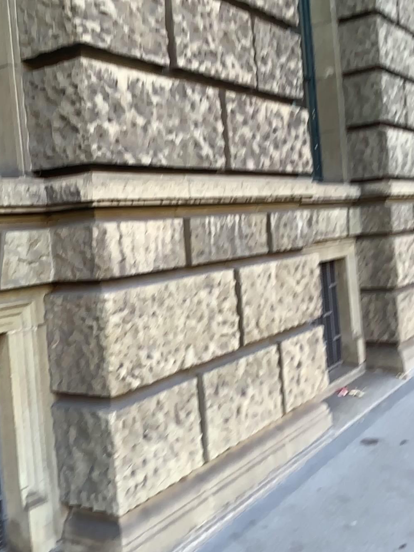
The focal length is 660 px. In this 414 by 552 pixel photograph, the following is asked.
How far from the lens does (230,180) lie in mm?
3696

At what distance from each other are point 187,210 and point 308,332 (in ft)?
5.05

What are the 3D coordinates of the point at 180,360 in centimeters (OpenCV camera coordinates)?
(-13, 42, 330)

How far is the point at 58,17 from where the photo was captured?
9.16 ft

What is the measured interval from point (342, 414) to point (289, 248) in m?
1.37

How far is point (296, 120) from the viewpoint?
4.44 meters

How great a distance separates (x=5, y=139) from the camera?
2994 millimetres

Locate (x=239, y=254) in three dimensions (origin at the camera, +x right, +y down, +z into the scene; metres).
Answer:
(0.19, -0.12, 3.78)

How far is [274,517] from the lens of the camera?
344 cm

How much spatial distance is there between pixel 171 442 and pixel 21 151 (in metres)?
1.53

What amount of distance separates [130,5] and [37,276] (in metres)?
1.35

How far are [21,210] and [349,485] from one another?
2.34m

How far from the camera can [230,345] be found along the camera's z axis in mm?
3675

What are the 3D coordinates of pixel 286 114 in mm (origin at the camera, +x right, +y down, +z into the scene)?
(527, -1066, 4314)

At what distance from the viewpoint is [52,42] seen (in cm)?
282

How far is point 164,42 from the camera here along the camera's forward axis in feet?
10.7

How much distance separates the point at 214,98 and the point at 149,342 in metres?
1.41

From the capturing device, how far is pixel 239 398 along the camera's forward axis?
375 centimetres
